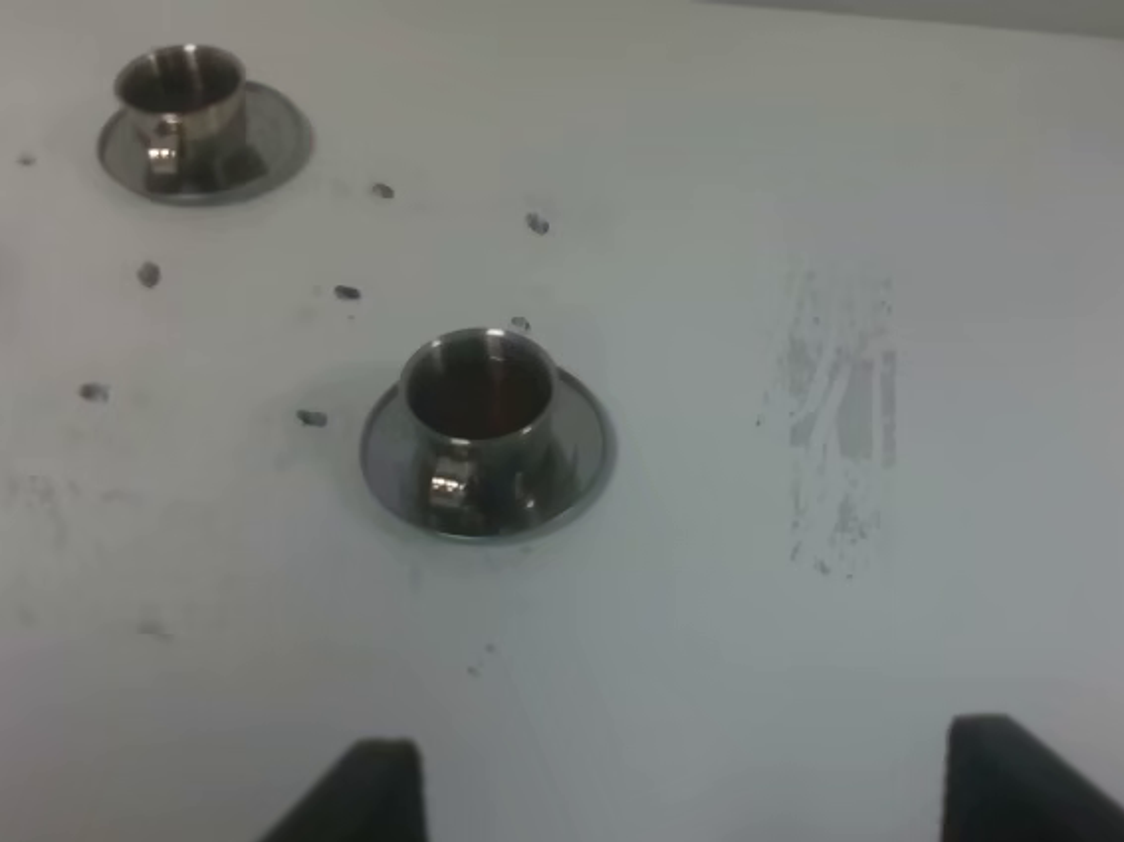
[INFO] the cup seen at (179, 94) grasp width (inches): 2
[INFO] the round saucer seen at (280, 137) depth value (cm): 58
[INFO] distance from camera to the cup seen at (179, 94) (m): 0.57
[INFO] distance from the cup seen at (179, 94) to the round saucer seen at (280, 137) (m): 0.05
